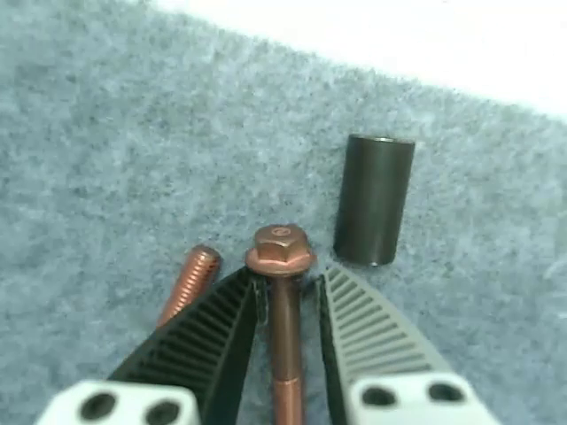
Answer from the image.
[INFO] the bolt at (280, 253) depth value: 10.8 cm
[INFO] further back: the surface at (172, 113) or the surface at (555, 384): The surface at (555, 384)
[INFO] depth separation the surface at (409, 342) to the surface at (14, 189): 2.9 cm
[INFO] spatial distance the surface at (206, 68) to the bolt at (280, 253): 5.5 cm
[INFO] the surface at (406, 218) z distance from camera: 12.3 cm
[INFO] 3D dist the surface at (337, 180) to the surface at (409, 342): 5.1 cm
